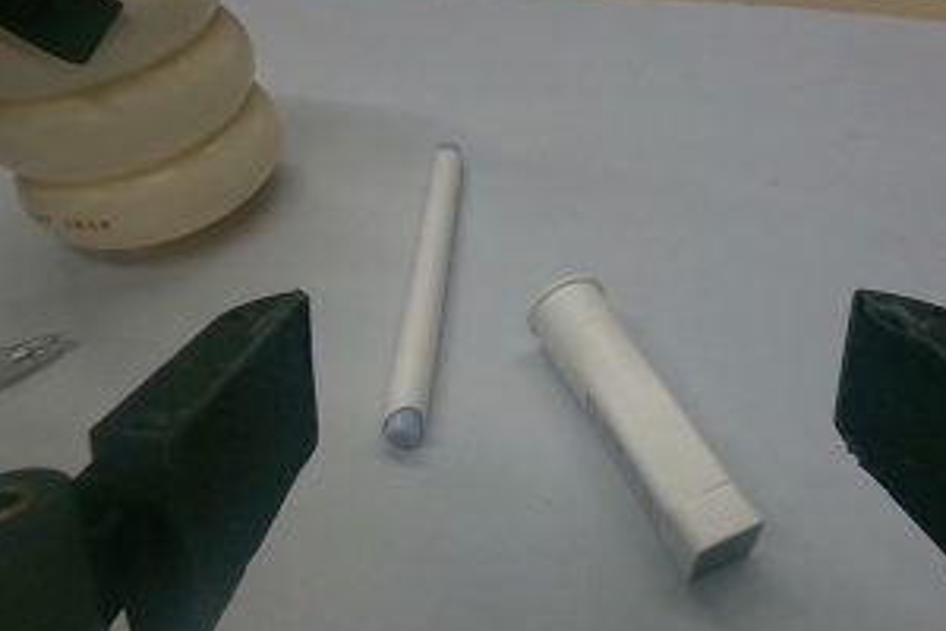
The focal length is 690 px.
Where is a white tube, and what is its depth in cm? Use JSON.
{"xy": [707, 518], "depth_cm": 15.3}
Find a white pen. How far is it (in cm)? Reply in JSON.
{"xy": [1, 367], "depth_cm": 22.8}
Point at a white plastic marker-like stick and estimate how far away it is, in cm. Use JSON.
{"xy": [424, 313], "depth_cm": 22.3}
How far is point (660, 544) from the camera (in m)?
0.172
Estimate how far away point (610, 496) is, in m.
0.182
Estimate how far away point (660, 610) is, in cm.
16.0
